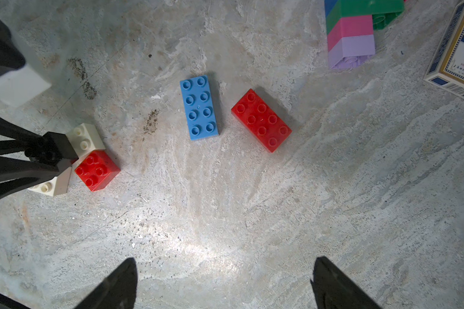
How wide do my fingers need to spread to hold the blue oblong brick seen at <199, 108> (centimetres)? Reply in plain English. I'd estimate 3.2 cm.
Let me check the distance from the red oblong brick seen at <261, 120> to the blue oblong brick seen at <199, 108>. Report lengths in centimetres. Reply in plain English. Just about 6.9 cm.
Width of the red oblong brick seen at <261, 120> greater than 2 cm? yes
